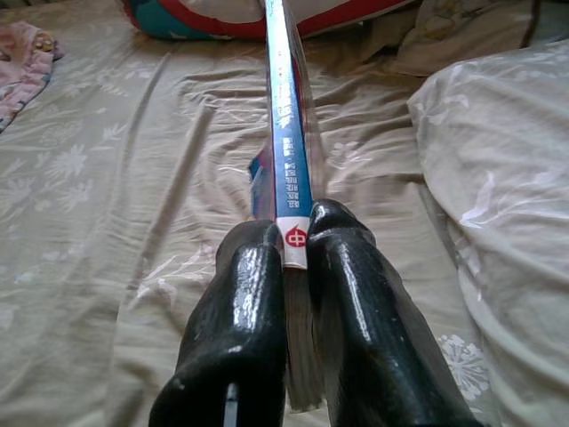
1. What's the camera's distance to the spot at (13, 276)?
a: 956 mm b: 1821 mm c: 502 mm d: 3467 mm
c
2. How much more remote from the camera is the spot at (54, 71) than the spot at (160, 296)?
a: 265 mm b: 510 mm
b
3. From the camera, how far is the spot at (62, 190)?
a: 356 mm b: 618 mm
b
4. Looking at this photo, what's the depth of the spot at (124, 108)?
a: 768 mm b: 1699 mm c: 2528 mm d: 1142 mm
a
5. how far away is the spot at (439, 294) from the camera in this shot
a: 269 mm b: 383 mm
b
